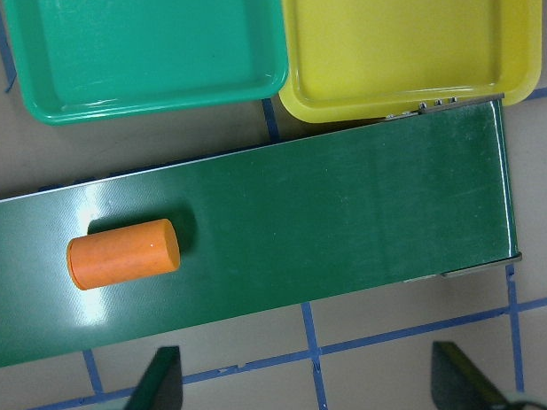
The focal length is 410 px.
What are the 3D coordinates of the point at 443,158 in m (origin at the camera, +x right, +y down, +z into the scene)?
(0.154, -0.042, 0.373)

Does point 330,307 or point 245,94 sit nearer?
point 245,94

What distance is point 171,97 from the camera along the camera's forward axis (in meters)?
0.392

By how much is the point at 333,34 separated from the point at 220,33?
11.3 cm

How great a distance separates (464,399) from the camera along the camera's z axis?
0.120 meters

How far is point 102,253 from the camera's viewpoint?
0.335 m

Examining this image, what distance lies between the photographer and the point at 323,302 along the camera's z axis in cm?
46.0

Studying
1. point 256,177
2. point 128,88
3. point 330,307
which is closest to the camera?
point 256,177

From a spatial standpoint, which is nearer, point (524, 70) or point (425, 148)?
point (425, 148)

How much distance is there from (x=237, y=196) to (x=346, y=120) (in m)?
0.145

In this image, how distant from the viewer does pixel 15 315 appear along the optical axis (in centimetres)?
37.1

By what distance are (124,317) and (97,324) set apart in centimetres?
2.5

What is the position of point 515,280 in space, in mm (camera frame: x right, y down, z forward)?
(278, 86, 472)

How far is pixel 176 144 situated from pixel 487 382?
36.4cm

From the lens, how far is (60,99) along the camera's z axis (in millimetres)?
402

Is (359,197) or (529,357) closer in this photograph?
(359,197)

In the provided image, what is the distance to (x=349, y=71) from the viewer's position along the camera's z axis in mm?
421

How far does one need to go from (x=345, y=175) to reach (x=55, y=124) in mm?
275

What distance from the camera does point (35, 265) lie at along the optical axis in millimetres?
366

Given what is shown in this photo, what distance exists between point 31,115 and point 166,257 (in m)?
0.194

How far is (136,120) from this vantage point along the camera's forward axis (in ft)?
1.367

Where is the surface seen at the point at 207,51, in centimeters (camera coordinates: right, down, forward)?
(-6.5, -15.1, 40.4)

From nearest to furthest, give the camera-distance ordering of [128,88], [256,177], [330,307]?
[256,177] → [128,88] → [330,307]
